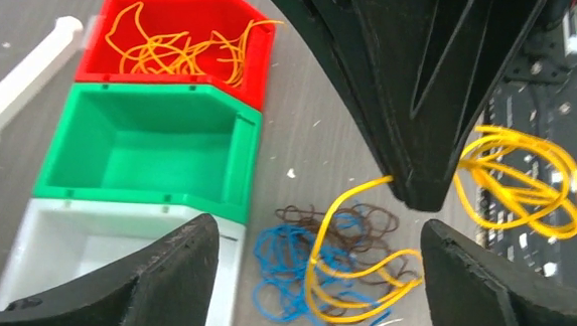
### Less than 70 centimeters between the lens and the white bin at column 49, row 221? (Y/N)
Y

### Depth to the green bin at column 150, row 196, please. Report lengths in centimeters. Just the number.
37.5

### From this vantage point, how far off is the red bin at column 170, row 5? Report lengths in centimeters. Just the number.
49.0

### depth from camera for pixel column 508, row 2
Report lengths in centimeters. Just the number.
12.3

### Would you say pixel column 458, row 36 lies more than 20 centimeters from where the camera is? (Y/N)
N

